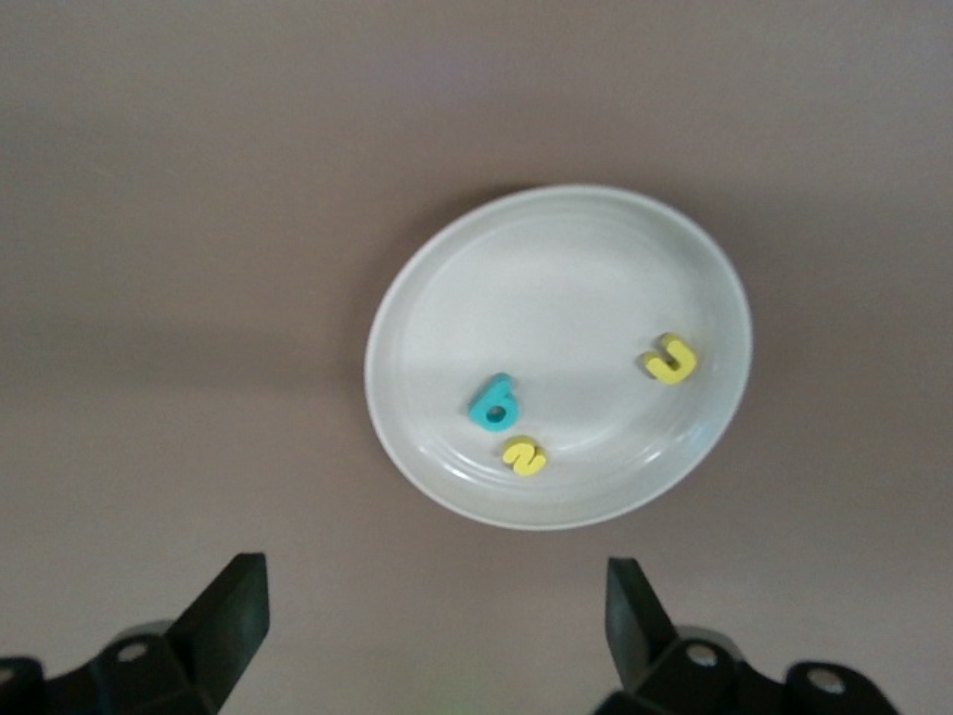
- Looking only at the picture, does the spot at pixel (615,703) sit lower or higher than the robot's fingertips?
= lower
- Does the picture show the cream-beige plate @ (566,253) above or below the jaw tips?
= above
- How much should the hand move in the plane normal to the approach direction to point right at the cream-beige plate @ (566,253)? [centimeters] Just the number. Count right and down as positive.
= (+5.5, -9.7)
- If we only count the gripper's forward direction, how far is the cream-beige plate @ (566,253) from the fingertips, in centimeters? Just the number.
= 13.5
